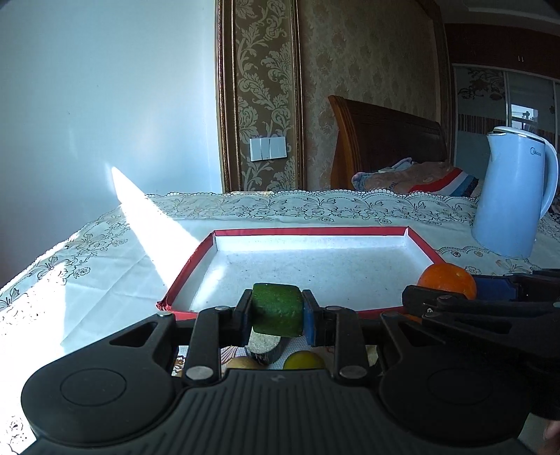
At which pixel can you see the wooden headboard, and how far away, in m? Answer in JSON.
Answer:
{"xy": [385, 140], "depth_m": 1.429}

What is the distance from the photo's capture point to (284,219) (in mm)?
517

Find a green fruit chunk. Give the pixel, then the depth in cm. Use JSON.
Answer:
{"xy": [277, 308], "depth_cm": 13.3}

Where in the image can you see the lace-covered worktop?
[105, 252]

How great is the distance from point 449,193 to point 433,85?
5.127ft

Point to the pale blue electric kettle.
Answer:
(511,196)

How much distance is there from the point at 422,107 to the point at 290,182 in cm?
176.8

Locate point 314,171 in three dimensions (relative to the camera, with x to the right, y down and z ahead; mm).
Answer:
(188, -306, 1268)

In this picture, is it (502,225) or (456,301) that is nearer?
(456,301)

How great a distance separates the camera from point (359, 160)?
1249mm

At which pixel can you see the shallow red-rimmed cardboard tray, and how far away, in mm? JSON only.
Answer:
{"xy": [420, 245], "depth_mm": 343}

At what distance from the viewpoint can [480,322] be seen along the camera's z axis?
0.223 feet

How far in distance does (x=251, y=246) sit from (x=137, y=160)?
0.65 metres

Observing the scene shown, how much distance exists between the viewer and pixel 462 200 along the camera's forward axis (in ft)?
2.01

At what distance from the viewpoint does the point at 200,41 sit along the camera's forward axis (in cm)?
75.1

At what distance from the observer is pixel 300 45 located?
3.158ft

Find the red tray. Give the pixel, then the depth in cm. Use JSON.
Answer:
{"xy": [182, 280], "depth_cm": 28.4}

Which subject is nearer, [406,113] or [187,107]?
[187,107]

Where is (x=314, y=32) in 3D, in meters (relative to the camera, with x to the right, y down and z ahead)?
(0.187, -1.001, 1.017)

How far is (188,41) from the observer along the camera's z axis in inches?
28.68

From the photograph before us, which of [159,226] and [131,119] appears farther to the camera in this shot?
[131,119]

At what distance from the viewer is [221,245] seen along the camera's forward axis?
0.40 m

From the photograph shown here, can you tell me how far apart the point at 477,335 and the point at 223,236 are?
36.5 cm
